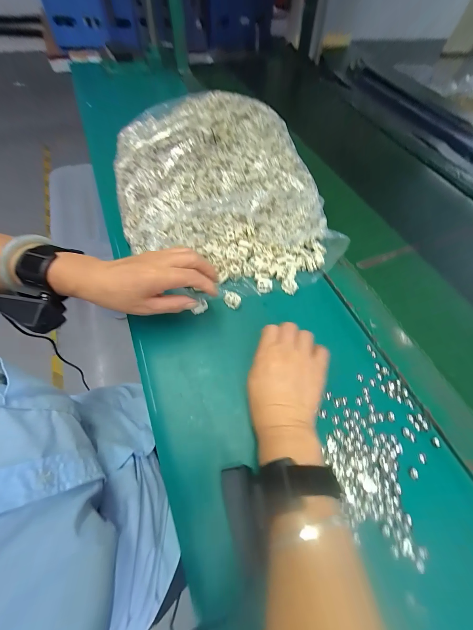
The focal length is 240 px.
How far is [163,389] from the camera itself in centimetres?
28.2

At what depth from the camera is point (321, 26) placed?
79.6cm

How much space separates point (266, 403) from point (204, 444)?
0.283 ft

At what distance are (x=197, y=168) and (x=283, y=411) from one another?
0.401 metres

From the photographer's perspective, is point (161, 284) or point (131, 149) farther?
point (131, 149)

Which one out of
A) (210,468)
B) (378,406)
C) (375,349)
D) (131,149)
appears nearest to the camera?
(210,468)

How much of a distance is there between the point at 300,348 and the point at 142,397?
320 millimetres

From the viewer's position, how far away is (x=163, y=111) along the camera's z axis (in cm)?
46.9

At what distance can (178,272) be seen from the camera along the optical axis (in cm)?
25.4

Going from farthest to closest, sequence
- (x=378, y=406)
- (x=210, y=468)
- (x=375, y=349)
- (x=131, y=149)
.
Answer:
(x=131, y=149), (x=375, y=349), (x=378, y=406), (x=210, y=468)

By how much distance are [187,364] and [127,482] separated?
0.175 metres

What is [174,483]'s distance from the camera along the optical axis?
24.5cm

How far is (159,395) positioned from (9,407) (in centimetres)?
12.9

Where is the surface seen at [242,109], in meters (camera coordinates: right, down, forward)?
(0.011, -0.394, 0.452)

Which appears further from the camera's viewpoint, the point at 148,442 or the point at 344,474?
the point at 148,442

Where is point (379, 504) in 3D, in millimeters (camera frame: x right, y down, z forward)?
(146, 193, 240)

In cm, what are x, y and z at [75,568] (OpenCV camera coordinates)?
(-11.1, 17.6, 16.4)

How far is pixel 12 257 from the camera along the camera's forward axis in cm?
24.3

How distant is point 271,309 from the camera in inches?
13.93

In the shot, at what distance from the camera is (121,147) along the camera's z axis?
0.435 m

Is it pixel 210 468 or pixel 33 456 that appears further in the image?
pixel 210 468

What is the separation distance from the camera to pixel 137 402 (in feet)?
1.385

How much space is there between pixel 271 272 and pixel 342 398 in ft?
0.659
